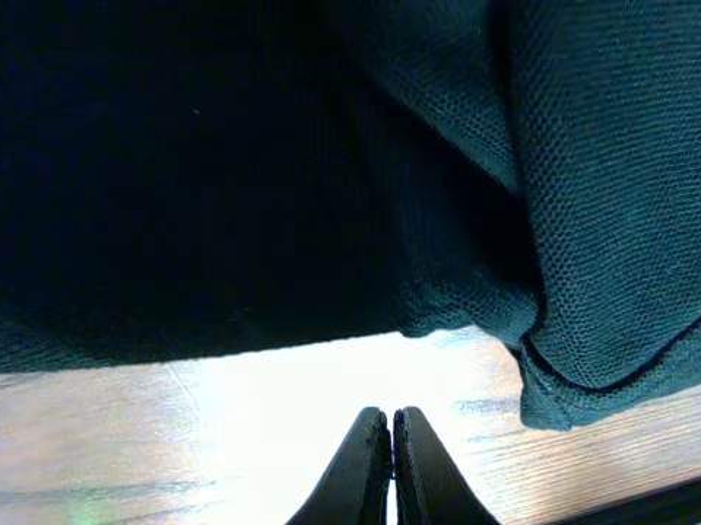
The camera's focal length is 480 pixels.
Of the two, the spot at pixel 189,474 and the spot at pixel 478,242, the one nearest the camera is the spot at pixel 478,242.
